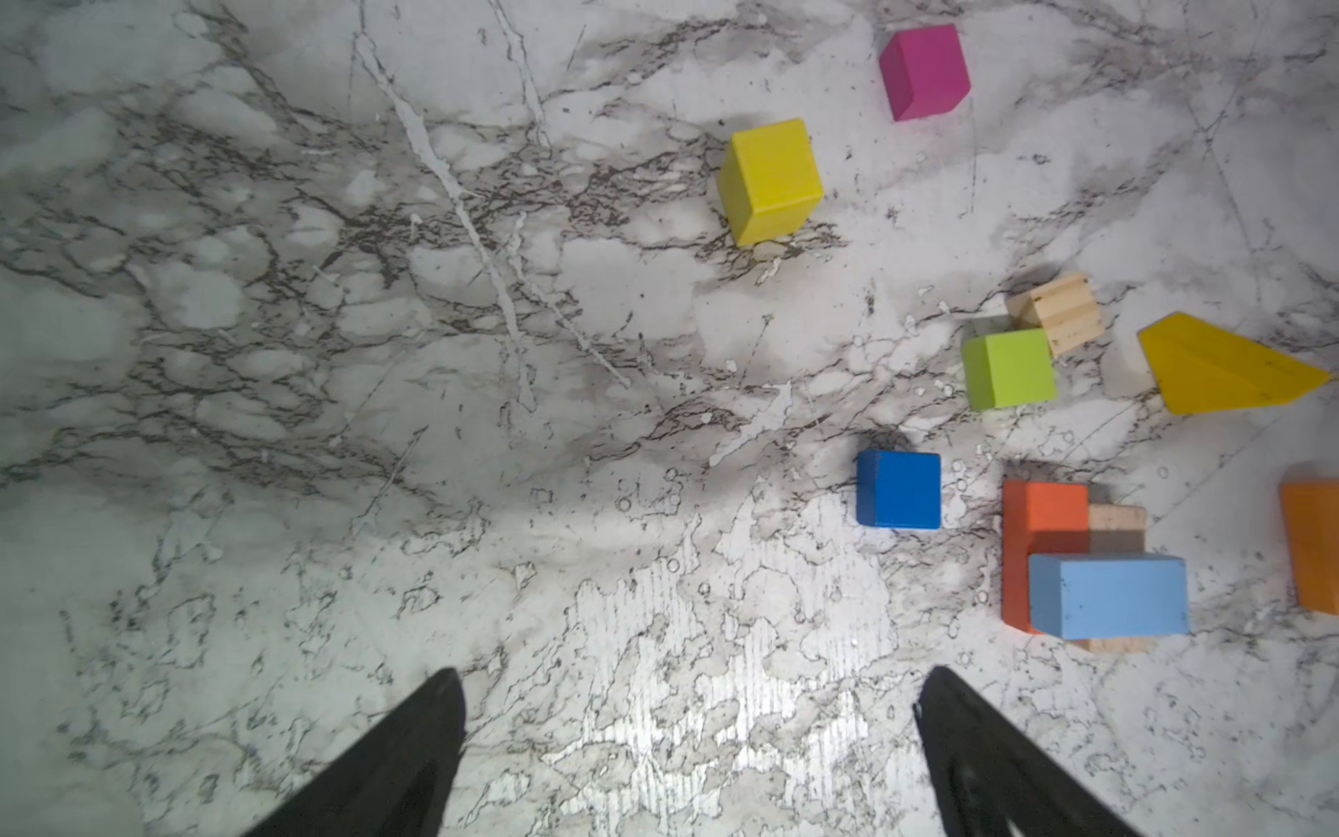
Prompt: Tell me the width of the small blue wooden cube seen at (x=895, y=478) in the real world.
(1) 3 cm (2) 6 cm (3) 2 cm
Response: (1) 3 cm

Prompt: Which is closer to where the photo was taken from, the yellow cube seen at (x=769, y=181) or the tan block seen at (x=1057, y=309)?
(1) the tan block (2) the yellow cube
Response: (2) the yellow cube

Prompt: depth from camera for the small blue wooden cube seen at (x=895, y=478)
(1) 31 cm (2) 19 cm
Response: (2) 19 cm

